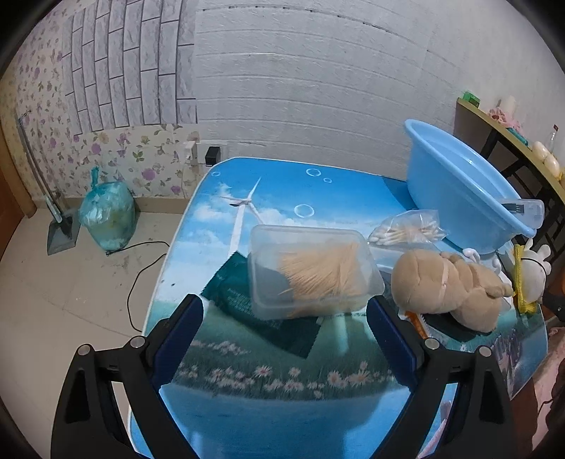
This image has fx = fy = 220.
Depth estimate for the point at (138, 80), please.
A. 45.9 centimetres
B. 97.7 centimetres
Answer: A
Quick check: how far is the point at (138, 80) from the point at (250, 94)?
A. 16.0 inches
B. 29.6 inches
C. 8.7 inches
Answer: A
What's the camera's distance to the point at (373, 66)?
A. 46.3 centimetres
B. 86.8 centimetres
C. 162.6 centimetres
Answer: A
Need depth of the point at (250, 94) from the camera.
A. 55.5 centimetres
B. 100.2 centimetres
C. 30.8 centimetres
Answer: A
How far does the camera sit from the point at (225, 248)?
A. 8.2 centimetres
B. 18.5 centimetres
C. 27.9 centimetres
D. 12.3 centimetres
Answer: B
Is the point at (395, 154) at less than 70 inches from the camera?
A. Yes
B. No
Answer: A
